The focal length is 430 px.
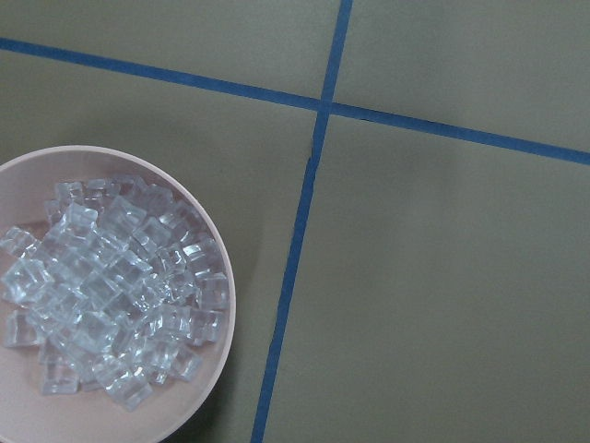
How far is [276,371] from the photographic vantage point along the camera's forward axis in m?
0.364

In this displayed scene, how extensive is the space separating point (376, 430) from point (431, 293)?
0.414ft

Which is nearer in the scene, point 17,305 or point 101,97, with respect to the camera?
point 17,305

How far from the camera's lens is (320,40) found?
36.2 centimetres

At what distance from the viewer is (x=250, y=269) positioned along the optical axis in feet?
1.194

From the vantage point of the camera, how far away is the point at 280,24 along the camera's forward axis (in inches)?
14.28

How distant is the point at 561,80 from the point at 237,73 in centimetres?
27.6

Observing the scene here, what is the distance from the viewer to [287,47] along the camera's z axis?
0.363 m

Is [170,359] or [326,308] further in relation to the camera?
[326,308]

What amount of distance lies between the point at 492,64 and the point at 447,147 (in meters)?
0.080

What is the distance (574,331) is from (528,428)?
0.300 feet

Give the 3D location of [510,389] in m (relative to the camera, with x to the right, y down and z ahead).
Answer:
(0.182, 0.144, 0.362)

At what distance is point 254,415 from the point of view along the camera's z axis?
0.364 meters

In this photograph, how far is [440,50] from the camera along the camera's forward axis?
0.361 meters

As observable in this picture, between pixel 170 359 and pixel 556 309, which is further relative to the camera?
pixel 556 309

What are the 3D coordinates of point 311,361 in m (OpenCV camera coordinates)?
(0.013, 0.120, 0.363)

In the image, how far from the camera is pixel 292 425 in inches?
14.32

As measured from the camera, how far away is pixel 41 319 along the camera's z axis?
314 millimetres

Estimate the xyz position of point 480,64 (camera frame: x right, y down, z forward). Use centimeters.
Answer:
(15.6, -13.2, 36.1)

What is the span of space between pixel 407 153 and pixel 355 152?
0.146 feet

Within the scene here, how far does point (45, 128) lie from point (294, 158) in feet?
0.707
